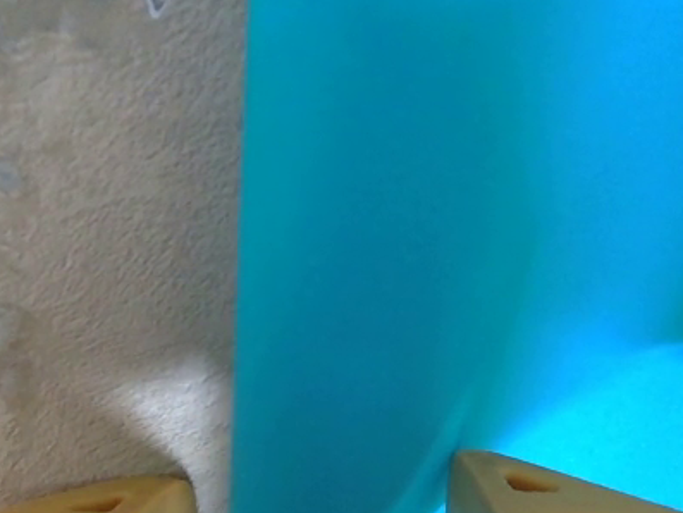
the point at <572, 191> distance to camera: 0.08 metres
the point at <19, 438> distance to camera: 0.08 metres
the point at <0, 229> distance from lens: 0.06 metres
